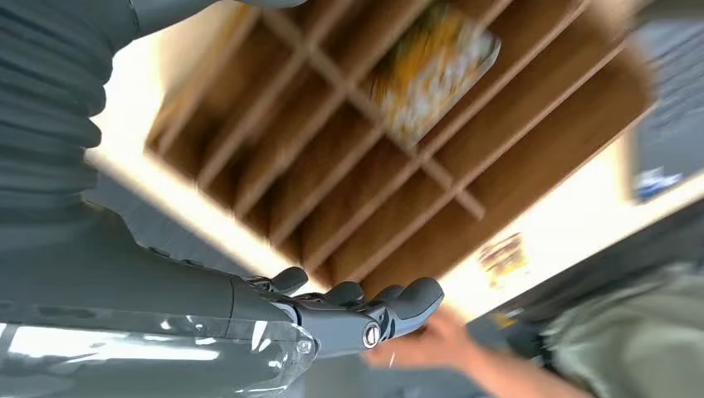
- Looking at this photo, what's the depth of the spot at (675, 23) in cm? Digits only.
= 30.9
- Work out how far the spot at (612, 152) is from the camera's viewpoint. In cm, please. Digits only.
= 41.3
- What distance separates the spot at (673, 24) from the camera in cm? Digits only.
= 30.9
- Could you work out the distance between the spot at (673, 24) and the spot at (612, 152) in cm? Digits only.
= 14.2
